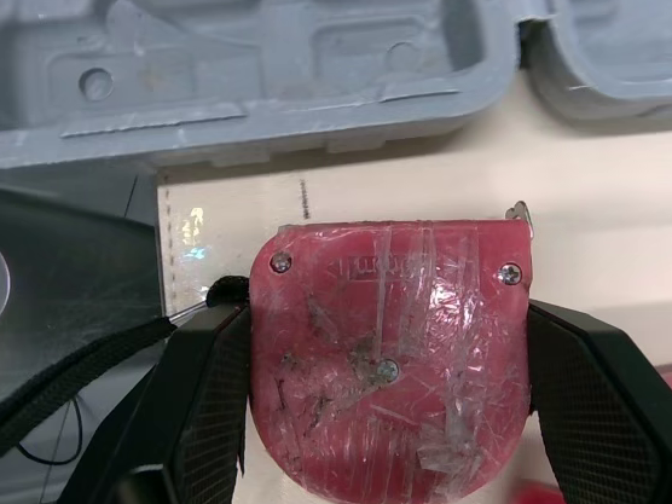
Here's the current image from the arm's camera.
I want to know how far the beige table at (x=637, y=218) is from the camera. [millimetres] 111 mm, roughly.
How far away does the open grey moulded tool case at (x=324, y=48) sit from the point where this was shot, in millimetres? About 107 mm.
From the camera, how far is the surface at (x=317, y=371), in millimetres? Close to 90 mm.
